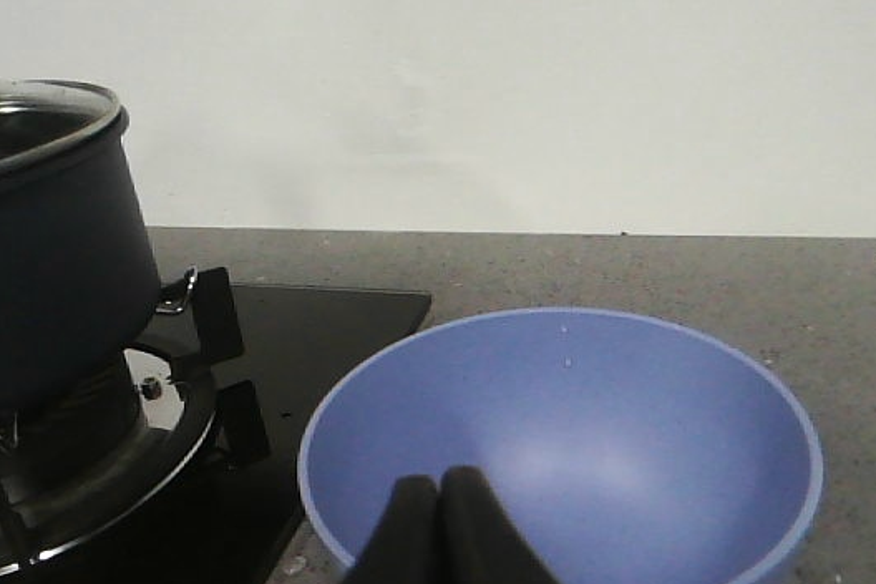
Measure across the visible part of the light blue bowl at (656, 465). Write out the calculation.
True span ≈ 14.7 cm
Edge pixels: (341, 382), (796, 548)
Span in the image = √((796 − 341)² + (548 − 382)²) = 484 px
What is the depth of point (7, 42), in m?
0.592
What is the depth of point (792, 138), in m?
0.480
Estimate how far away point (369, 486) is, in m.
0.268
